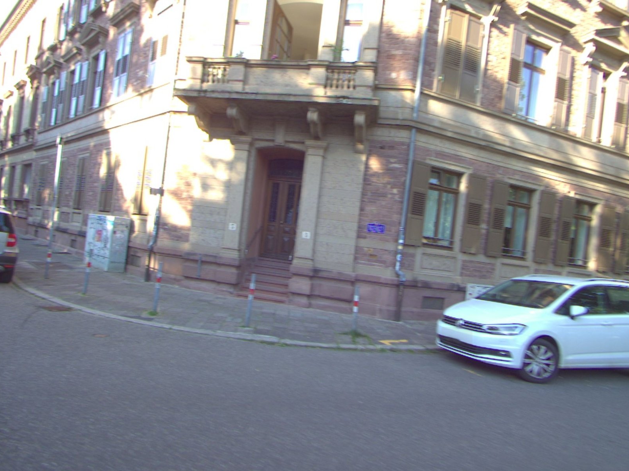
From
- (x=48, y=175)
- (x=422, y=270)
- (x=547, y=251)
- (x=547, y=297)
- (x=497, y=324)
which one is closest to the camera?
(x=497, y=324)

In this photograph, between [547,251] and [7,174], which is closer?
[547,251]

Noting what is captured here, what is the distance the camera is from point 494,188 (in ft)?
34.8

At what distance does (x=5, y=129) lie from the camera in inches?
1020

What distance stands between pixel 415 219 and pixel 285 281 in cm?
374

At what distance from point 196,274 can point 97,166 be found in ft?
23.5

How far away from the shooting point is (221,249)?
10098 millimetres

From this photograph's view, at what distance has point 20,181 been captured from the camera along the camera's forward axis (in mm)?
21619

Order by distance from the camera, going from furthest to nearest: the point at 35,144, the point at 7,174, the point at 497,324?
the point at 7,174 > the point at 35,144 > the point at 497,324

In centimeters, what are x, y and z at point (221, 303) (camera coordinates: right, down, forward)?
(-220, 155, 908)

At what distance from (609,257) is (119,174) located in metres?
15.9

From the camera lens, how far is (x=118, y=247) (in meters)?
11.4

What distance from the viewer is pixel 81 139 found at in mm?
15180

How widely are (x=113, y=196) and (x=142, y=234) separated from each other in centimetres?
253

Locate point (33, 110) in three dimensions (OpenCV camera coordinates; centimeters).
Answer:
(-1583, -678, 2148)

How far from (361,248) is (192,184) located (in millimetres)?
4815

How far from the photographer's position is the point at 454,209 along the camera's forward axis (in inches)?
412

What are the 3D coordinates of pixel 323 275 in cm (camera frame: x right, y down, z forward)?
(22, 96, 959)

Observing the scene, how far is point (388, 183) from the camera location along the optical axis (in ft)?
31.6

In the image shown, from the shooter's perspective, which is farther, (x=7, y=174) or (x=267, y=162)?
(x=7, y=174)

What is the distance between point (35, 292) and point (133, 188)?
15.1 ft

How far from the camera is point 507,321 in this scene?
5.97 m

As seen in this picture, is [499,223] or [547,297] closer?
[547,297]
